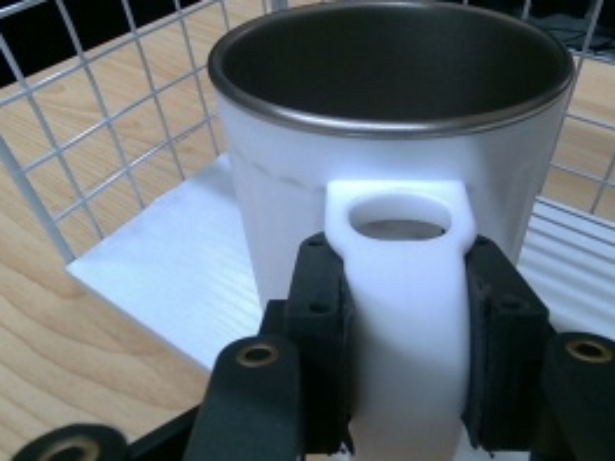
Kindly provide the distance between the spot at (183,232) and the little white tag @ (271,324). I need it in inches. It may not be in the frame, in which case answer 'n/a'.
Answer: n/a
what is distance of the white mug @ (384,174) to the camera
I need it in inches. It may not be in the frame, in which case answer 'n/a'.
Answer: approx. 3 in
